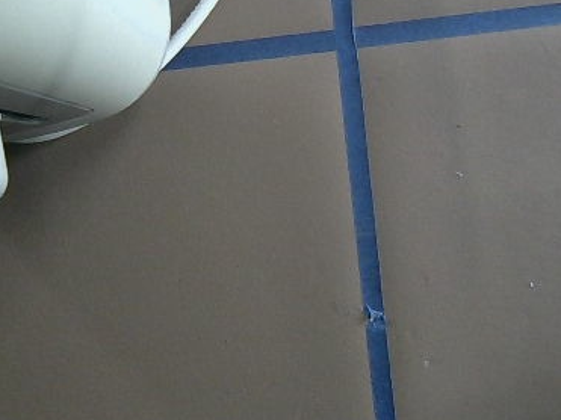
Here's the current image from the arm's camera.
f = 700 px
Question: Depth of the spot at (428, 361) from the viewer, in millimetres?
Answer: 339 millimetres.

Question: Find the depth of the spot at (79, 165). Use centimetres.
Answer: 34.4 centimetres.

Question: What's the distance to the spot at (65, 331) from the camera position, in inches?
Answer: 13.8 inches.

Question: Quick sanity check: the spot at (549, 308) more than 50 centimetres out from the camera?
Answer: No.

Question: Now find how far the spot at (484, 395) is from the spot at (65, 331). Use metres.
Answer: 0.208 metres.

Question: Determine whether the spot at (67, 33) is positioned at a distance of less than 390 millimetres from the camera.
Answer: Yes.

